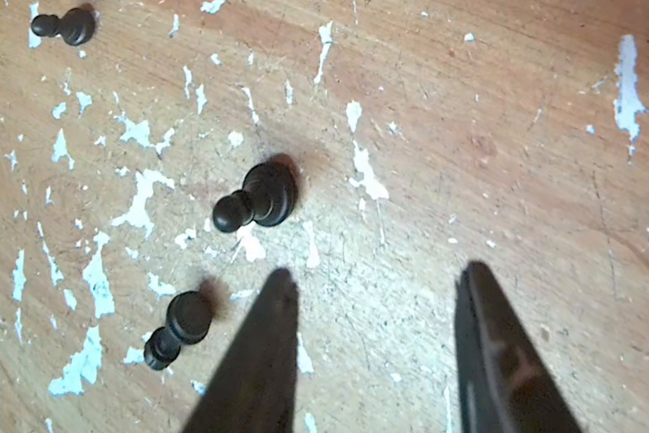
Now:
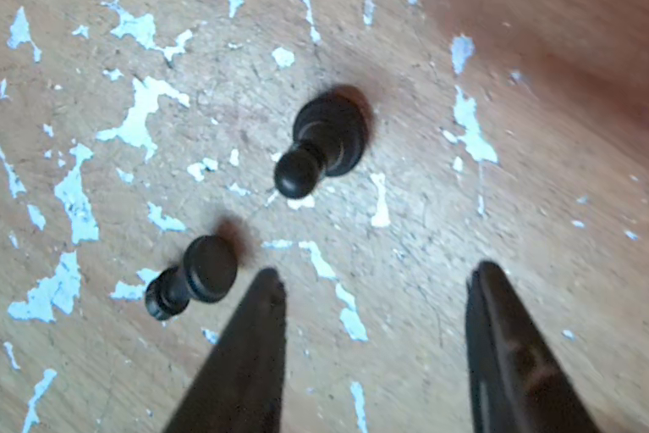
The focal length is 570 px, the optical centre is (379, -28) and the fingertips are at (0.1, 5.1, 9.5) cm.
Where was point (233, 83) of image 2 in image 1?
[204, 164]
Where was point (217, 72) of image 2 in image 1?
[192, 157]
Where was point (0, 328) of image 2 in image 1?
[43, 406]
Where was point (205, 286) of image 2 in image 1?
[186, 332]
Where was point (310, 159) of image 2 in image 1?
[238, 201]
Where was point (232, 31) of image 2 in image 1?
[200, 124]
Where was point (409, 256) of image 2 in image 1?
[337, 289]
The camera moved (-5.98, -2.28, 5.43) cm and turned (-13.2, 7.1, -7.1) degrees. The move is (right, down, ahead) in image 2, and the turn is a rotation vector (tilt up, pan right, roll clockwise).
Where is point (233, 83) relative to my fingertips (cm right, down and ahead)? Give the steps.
In image 1: (204, 164)
Lens distortion: small
Without the rotation = (204, 164) rotated by (13.2, -7.1, 7.1) degrees = (118, 5)
Parallax in x = 118 − 233 = -115 px
Pixels from centre = 118 − 379 = -261 px
Depth = (focal length × move right − pixels from centre × move ahead) / parallax = (570 × (-5.98) − (-261) × 5.43) / (-115) = (-3408.6 − (-1417.23)) / (-115) = -1991.37 / (-115) = 17.3 cm
Right of the camera ≈ -4.4 cm
Down from the camera ≈ 3.1 cm
From the fingertips = (right, down, depth) − fingertips = (-4.4, 3.1, 17.3) − (0.1, 5.1, 9.5) = (-4.5, -2.0, 7.8) cm
Between the fingers? no
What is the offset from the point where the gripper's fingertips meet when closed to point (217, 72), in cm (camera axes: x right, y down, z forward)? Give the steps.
In image 1: (192, 157)
Lens distortion: small
Without the rotation = (192, 157) rotated by (13.2, -7.1, 7.1) degrees = (106, -3)
Parallax in x = 106 − 217 = -111 px
Pixels from centre = 106 − 379 = -273 px
Depth = (focal length × move right − pixels from centre × move ahead) / parallax = (570 × (-5.98) − (-273) × 5.43) / (-111) = (-3408.6 − (-1482.39)) / (-111) = -1926.21 / (-111) = 17.4 cm
Right of the camera ≈ -4.9 cm
Down from the camera ≈ 2.8 cm
From the fingertips = (right, down, depth) − fingertips = (-4.9, 2.8, 17.4) − (0.1, 5.1, 9.5) = (-5.0, -2.3, 7.9) cm
Between the fingers? no
